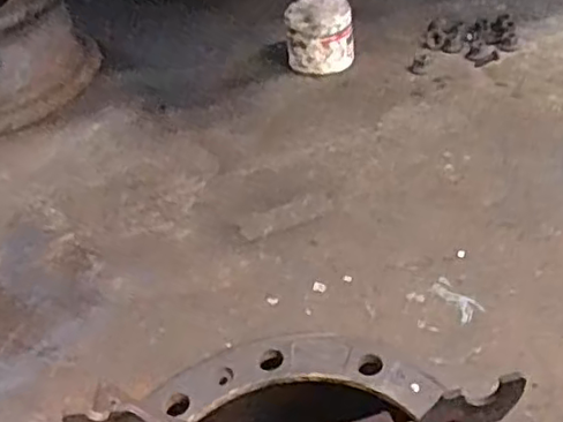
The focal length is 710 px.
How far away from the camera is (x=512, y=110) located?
1532mm

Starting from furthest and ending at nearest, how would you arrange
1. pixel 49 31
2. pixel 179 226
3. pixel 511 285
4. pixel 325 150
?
pixel 49 31, pixel 325 150, pixel 179 226, pixel 511 285

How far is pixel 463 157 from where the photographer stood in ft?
4.657

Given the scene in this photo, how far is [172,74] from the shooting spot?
189.1 cm

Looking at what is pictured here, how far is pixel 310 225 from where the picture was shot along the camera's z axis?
132.1 cm

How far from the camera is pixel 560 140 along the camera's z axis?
141.9 centimetres

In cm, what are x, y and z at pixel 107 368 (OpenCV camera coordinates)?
(-26.1, 23.8, 109.3)

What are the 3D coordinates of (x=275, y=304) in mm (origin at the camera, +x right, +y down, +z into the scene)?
(-10, 153, 1159)

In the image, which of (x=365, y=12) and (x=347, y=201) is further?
(x=365, y=12)

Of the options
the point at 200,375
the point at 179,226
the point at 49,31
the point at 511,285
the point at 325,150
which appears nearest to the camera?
the point at 200,375

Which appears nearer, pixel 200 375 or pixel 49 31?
pixel 200 375

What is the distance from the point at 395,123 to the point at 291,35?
37.2 cm

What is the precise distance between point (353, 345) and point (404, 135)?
83.1cm

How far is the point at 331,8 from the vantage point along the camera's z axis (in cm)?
170.8

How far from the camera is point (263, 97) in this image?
5.650 ft

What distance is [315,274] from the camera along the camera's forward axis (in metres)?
1.209

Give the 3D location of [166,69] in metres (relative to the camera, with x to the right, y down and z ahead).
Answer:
(-0.303, -0.375, 1.919)

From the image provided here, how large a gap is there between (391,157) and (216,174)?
0.362m

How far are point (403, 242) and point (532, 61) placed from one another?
734 mm

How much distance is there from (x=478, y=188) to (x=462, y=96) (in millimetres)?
344

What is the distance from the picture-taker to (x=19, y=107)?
175.3cm

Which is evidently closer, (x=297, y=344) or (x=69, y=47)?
(x=297, y=344)

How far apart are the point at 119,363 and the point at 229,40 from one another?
1.172 m
